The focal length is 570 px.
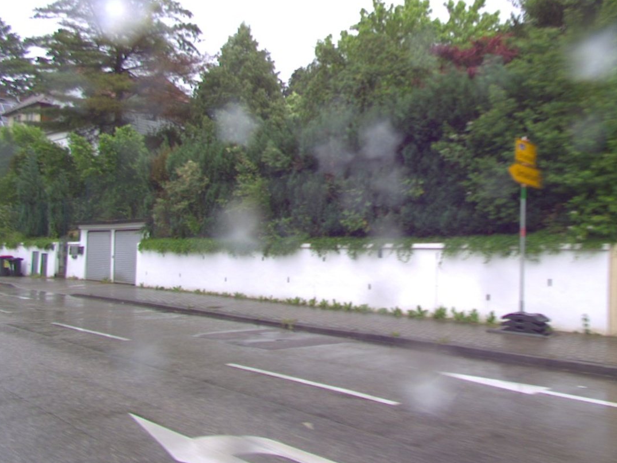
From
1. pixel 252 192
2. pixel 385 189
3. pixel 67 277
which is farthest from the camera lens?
pixel 67 277

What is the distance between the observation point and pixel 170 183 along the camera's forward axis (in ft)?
67.4

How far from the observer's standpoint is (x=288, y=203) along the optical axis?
16.8 meters

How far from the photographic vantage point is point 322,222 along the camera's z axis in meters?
15.5

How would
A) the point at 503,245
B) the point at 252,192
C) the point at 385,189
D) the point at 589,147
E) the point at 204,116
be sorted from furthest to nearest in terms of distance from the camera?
the point at 204,116 → the point at 252,192 → the point at 385,189 → the point at 503,245 → the point at 589,147

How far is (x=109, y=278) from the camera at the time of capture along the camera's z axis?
24061 millimetres

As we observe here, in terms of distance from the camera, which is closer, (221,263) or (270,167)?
(270,167)

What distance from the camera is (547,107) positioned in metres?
10.2

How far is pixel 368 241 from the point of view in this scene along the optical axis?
13630 millimetres

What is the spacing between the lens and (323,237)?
14.9 m

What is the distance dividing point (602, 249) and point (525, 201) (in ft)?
6.07

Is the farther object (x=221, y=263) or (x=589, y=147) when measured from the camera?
(x=221, y=263)

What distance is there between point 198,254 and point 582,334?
13.2m

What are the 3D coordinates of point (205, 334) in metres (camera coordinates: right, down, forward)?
(-3.24, 3.21, 19.06)

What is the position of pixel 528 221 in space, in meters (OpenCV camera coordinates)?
(4.27, -0.20, 10.68)

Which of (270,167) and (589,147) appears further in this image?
(270,167)

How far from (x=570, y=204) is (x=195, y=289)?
13210 millimetres

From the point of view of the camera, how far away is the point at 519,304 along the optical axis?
10598 millimetres

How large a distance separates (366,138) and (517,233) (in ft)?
15.4

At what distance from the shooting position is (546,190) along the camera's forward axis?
1054cm

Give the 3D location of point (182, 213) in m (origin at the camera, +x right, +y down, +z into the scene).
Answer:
(-4.32, -0.59, 20.80)

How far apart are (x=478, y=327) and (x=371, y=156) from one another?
5.20m

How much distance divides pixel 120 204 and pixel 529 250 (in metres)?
26.3
